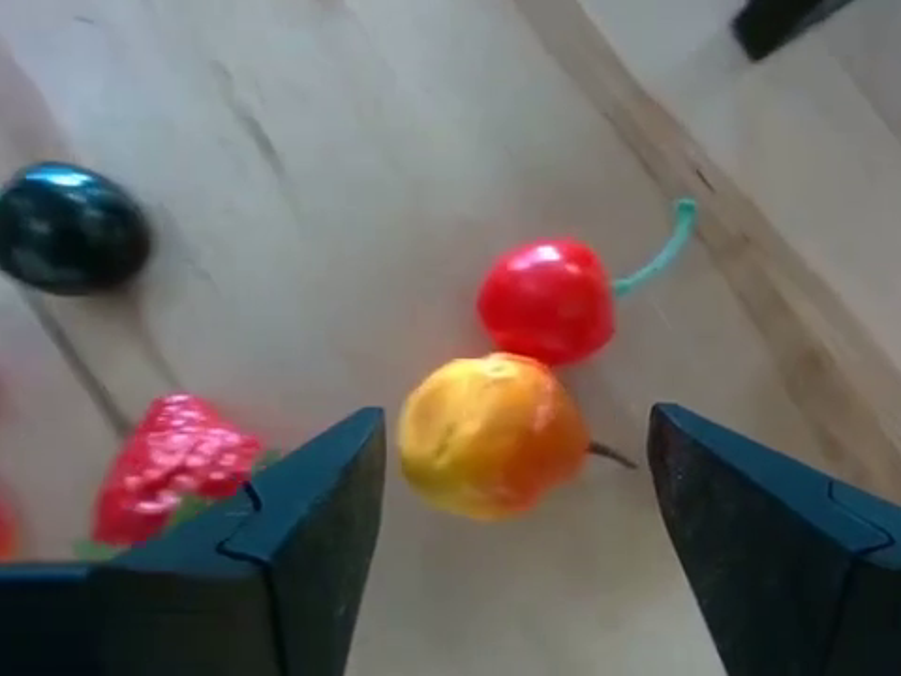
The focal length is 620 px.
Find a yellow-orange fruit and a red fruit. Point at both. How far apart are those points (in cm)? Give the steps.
Yellow-orange fruit: pixel (490, 425), depth ≈ 9.9 cm
Red fruit: pixel (186, 457), depth ≈ 10.0 cm
Difference across the image ≈ 5.0 cm
Depth difference = 10.0 - 9.9 = 0.1 cm
Distance = √(difference across the image² + depth difference²) = √(5.0² + 0.1²) = 5.0 cm
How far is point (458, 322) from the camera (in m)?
0.127
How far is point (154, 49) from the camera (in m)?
0.128
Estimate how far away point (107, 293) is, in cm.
12.2
